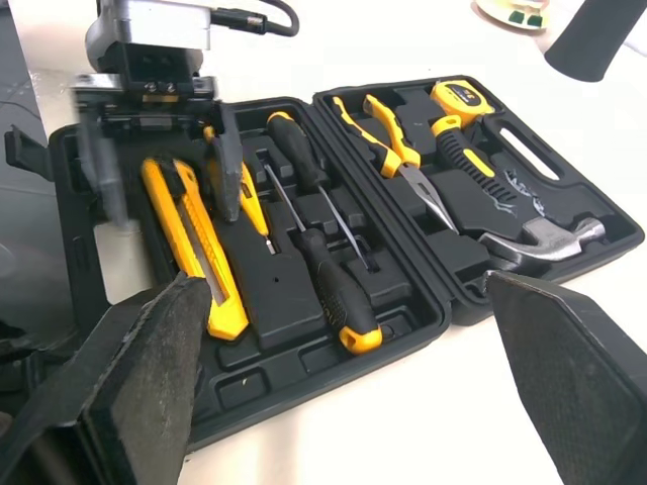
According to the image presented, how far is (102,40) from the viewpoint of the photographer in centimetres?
21.2

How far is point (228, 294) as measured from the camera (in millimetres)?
220

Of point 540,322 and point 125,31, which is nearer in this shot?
point 540,322

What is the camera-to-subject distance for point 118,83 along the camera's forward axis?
212 mm

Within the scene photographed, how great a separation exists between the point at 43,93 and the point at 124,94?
168 millimetres

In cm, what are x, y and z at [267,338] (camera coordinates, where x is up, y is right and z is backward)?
(-4.9, -2.9, -21.1)

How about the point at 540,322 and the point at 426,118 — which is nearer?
the point at 540,322

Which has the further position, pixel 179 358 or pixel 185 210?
pixel 185 210

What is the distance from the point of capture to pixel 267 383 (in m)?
0.204

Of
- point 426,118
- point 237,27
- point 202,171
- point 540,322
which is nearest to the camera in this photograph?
point 540,322

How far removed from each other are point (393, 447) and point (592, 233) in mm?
217

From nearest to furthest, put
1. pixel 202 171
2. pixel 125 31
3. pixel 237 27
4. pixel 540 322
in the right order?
pixel 540 322 < pixel 125 31 < pixel 237 27 < pixel 202 171

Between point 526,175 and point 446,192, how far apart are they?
0.265 feet

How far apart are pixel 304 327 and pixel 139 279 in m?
0.103

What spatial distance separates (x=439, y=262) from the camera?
247 millimetres

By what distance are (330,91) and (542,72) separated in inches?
13.04

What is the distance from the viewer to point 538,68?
0.507 metres

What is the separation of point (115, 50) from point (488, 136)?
290mm

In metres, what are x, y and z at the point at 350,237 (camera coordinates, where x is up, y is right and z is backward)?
(0.005, 0.018, -0.262)

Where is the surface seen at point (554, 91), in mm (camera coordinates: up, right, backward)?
(188, 282, -474)

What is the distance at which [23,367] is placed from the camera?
15.9 cm

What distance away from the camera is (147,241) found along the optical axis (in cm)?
23.4

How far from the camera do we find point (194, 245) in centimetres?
23.5
